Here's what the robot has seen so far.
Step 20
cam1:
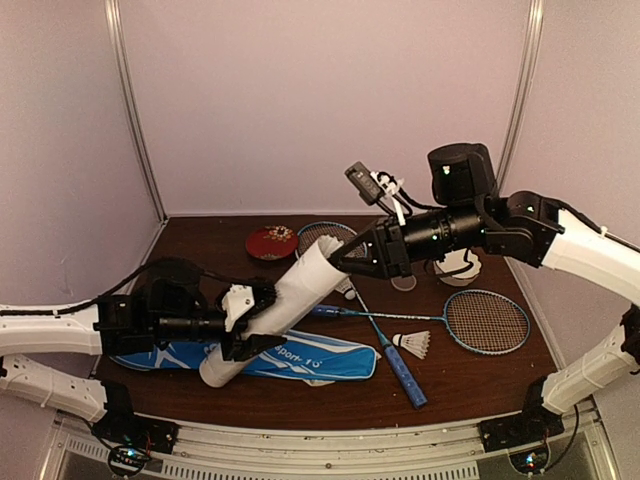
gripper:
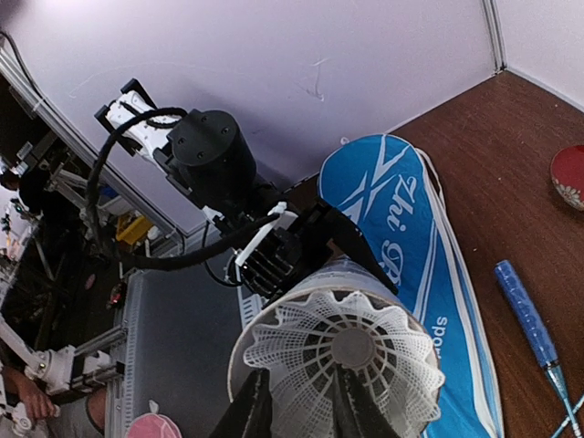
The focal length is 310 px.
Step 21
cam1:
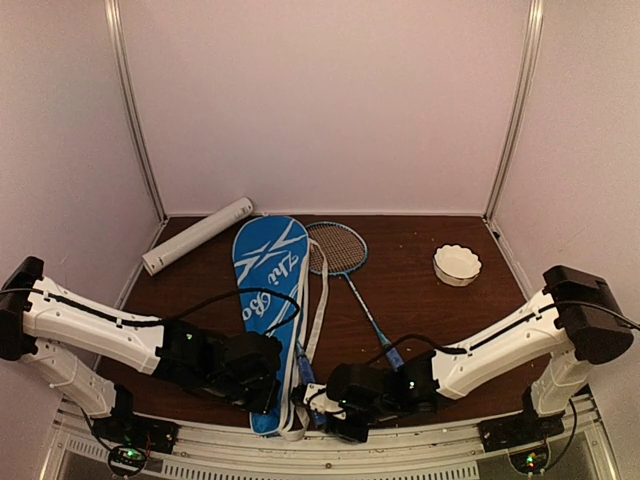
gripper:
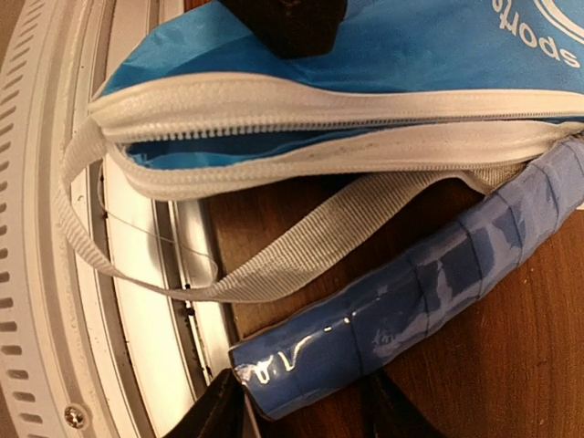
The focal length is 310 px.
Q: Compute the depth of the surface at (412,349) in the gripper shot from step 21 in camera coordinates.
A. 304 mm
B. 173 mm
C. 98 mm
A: C.
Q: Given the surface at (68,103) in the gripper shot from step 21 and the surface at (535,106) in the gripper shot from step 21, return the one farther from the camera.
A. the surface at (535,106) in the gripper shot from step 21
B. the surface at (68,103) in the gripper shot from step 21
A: B.
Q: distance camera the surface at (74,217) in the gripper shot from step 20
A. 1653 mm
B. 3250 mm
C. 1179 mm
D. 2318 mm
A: B.
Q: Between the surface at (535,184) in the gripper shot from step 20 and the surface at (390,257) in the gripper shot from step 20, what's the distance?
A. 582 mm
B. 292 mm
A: B.
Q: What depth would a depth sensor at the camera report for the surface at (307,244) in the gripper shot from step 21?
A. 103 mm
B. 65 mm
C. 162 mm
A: A.
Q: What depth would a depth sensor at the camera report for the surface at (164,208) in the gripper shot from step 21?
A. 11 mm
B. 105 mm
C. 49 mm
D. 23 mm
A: B.
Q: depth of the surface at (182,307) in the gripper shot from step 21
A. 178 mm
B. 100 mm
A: B.
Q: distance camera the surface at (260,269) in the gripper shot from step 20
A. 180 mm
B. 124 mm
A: A.
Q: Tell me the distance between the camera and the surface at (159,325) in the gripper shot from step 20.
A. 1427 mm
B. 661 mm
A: B.
